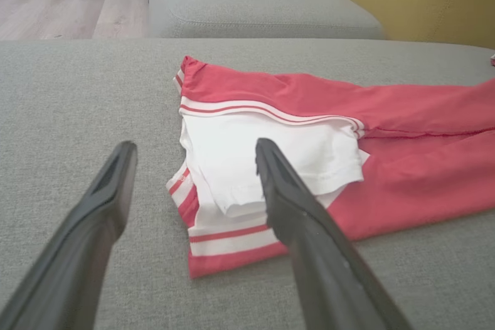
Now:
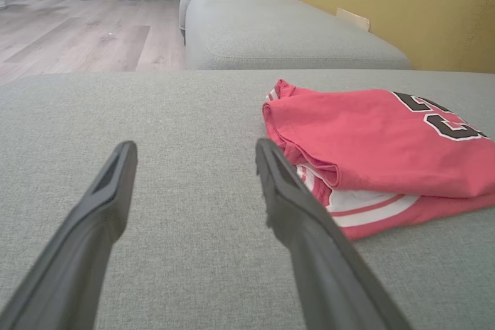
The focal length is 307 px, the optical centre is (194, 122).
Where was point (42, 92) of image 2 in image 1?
out of view
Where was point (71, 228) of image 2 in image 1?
on the gripper
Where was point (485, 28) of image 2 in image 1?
out of view
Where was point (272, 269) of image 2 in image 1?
[241, 313]
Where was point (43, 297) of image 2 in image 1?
on the gripper
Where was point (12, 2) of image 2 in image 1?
out of view
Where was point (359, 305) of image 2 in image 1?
on the gripper
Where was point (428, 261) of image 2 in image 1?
[421, 286]
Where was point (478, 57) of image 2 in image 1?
[452, 27]
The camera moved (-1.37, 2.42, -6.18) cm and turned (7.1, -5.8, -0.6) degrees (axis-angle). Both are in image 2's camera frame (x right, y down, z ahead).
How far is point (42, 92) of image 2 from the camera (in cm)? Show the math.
Same point in image 1: out of view, so can't triangulate
Depth by eye ≈ 44.7 cm
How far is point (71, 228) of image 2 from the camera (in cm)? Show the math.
Same point in image 1: it moves with the camera, so can't triangulate
Depth by eye ≈ 7.0 cm
